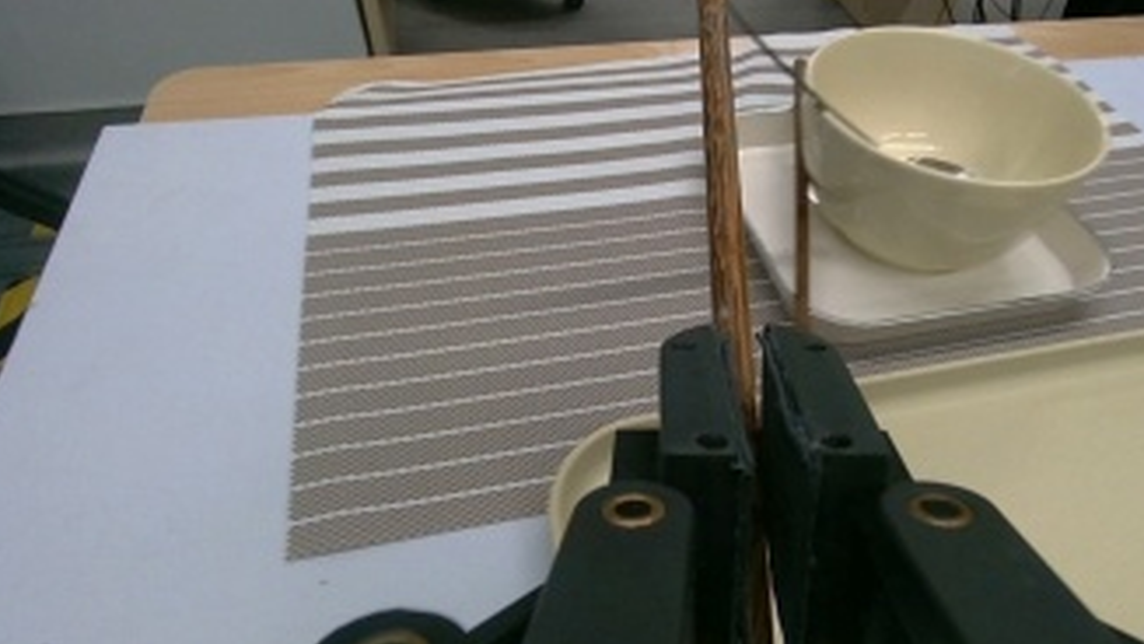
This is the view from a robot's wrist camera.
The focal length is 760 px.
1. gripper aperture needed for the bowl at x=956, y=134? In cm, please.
11.4cm.
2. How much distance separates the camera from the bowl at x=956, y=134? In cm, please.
35.4cm.
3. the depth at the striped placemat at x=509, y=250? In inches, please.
12.7in.
